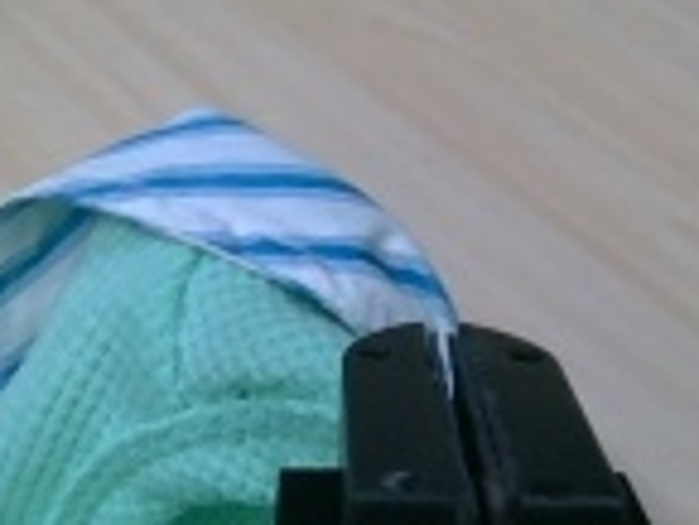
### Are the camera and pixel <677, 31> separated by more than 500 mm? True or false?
False

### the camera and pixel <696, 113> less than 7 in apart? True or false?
False

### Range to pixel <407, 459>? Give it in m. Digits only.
0.080

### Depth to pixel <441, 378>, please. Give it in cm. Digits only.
9.6

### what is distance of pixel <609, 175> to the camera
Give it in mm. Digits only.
253

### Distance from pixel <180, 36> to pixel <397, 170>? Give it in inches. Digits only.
2.9

